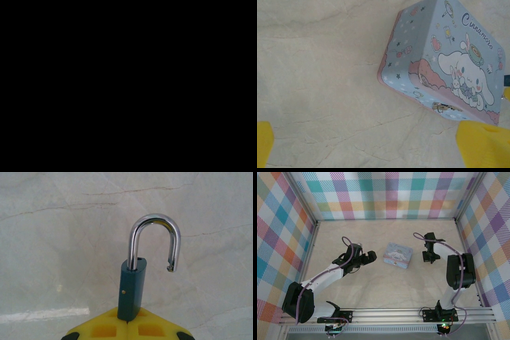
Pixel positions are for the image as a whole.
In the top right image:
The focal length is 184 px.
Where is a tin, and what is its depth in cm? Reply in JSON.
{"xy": [449, 42], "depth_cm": 21.4}
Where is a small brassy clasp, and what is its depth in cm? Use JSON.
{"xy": [443, 108], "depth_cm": 23.6}
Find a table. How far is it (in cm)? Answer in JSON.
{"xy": [300, 42], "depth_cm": 19.9}
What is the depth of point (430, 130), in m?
0.288
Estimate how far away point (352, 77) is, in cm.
22.7
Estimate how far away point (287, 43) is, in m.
0.191
